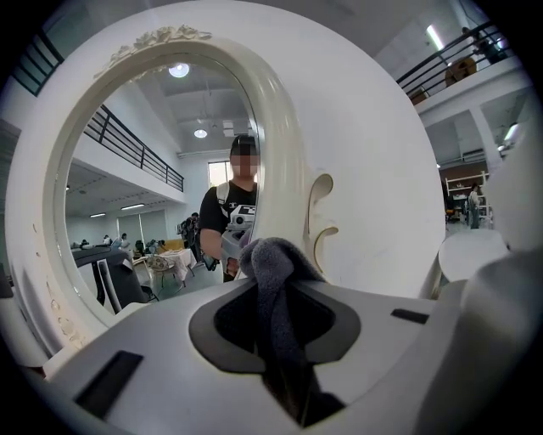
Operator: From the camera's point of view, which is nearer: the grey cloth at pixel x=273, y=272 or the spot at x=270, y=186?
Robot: the grey cloth at pixel x=273, y=272
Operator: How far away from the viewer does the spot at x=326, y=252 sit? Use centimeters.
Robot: about 19.4 centimetres
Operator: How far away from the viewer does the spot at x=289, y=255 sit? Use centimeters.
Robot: about 10.2 centimetres
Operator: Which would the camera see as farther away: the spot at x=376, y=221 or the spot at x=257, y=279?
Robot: the spot at x=376, y=221
